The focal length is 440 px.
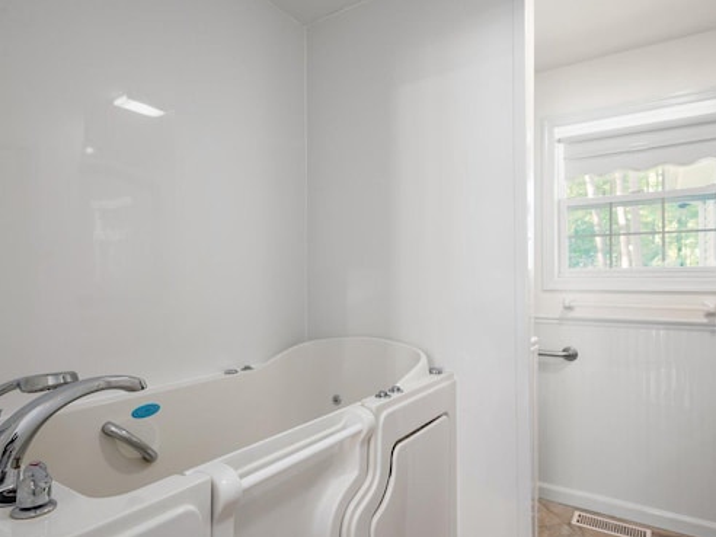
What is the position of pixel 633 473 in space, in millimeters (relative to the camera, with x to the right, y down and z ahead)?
(1352, 1006, 2136)

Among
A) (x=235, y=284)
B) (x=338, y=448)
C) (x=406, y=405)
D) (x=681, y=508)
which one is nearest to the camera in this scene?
(x=338, y=448)

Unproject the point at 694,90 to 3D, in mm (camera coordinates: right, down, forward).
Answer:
(1608, -847, 2102)

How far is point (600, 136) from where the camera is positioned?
2.37m

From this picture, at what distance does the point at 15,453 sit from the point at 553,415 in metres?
2.36

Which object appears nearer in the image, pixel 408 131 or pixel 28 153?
pixel 28 153

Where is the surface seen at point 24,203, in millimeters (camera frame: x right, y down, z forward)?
(-865, -169, 1149)

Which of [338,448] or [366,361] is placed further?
[366,361]

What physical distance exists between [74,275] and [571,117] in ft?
8.02

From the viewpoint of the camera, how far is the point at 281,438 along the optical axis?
2.97 ft

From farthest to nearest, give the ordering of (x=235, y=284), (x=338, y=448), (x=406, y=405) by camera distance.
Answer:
(x=235, y=284) > (x=406, y=405) > (x=338, y=448)

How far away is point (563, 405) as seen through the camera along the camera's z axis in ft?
7.65

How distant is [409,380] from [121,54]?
137cm

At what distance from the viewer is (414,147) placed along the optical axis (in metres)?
1.73

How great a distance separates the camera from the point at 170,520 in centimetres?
64

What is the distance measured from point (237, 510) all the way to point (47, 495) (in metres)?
0.30

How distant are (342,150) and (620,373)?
1750 millimetres

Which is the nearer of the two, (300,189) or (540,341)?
(300,189)

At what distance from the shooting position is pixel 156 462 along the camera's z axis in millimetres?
1308

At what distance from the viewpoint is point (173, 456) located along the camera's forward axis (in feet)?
4.44

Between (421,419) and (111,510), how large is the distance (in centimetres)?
91

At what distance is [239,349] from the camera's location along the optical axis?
1727mm

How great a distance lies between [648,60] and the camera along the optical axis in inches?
87.9
